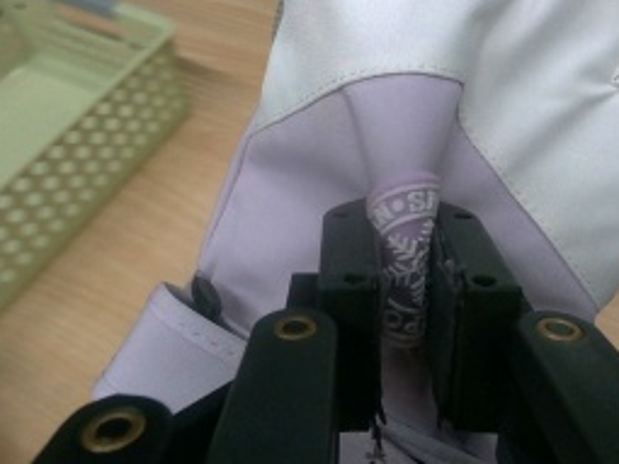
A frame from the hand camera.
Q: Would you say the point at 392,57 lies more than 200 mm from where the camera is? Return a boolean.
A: False
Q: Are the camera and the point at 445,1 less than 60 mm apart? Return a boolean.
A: False
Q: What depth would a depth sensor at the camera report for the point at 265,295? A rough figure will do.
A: Roughly 137 mm.
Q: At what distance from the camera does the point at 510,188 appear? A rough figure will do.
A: Roughly 111 mm.
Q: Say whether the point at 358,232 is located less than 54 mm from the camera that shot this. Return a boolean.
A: False
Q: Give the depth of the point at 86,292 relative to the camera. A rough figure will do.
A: Roughly 372 mm.
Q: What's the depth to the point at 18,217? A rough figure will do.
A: Roughly 346 mm.
